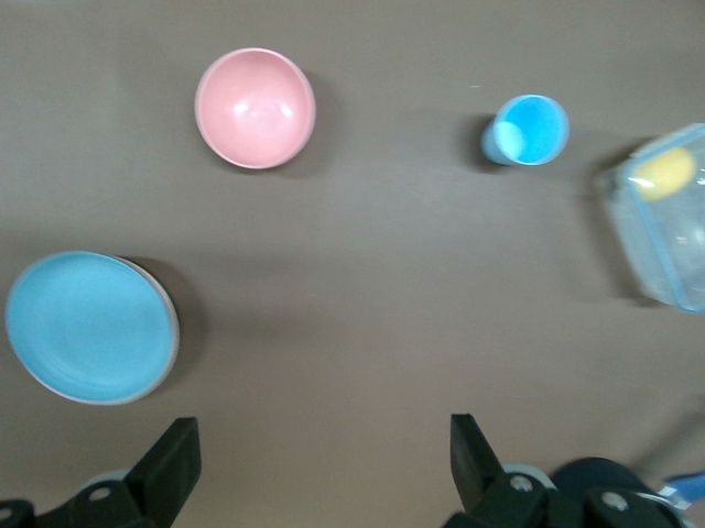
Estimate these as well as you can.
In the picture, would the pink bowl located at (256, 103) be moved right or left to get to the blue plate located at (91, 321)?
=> left
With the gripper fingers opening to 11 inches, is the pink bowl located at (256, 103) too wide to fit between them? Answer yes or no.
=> no
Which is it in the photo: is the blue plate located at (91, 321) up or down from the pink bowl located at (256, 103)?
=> down
